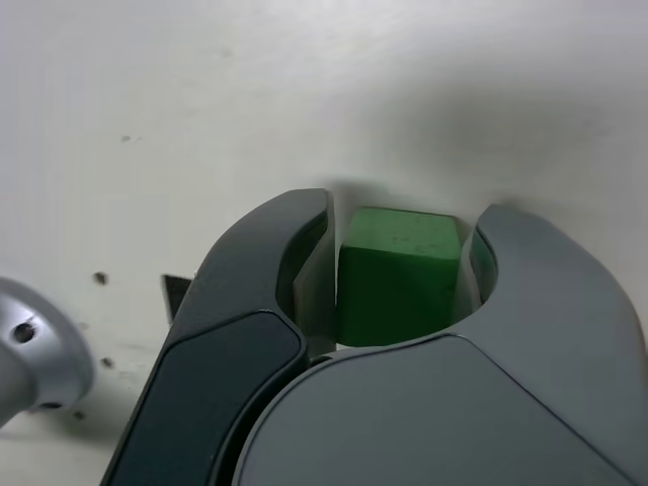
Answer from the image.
Measured from the camera, the green cube located at (x=396, y=273) is 11.9 centimetres away.
Seen from the camera, the spot at (x=237, y=290) lies at a depth of 8.2 centimetres.
Of the spot at (x=165, y=183) and the spot at (x=612, y=17), the camera is farther from the spot at (x=165, y=183).
Looking at the spot at (x=211, y=308) and the spot at (x=603, y=41), the one further back is the spot at (x=603, y=41).
The range from the camera to the spot at (x=143, y=370) is 24.6 centimetres.
